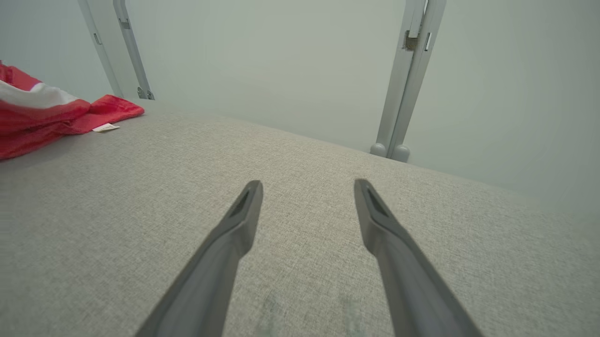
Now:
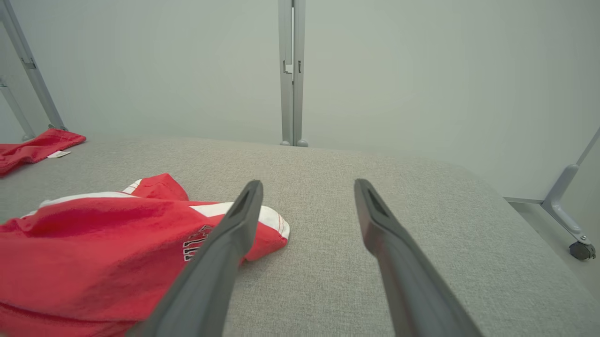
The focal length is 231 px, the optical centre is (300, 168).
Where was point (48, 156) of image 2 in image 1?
[94, 129]
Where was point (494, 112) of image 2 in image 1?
out of view
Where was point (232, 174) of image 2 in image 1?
[316, 217]
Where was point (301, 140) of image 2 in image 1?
[401, 146]
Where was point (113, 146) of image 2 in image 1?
[168, 126]
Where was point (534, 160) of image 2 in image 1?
out of view
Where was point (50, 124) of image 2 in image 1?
[139, 87]
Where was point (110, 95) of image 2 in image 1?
[191, 62]
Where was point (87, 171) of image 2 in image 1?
[121, 161]
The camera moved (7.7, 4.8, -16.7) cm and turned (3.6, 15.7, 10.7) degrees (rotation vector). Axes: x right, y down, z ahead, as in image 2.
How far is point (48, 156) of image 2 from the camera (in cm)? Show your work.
Same point in image 1: (94, 129)
Lens distortion: too large to triangulate
Depth by eye ≈ 41.1 cm
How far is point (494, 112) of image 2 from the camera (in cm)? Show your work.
Same point in image 1: out of view, so can't triangulate
Depth by eye ≈ 67.5 cm
